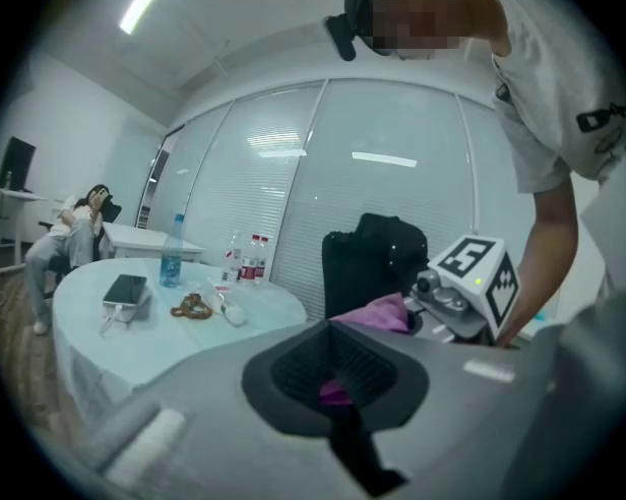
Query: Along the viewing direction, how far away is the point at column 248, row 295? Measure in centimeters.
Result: 54.6 cm
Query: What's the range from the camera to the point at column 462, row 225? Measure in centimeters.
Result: 64.0 cm
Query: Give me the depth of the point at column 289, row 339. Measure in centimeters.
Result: 8.1 cm
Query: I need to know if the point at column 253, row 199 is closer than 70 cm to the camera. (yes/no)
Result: No
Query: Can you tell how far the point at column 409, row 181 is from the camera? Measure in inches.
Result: 29.1 in
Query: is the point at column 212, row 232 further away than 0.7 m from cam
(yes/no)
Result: Yes
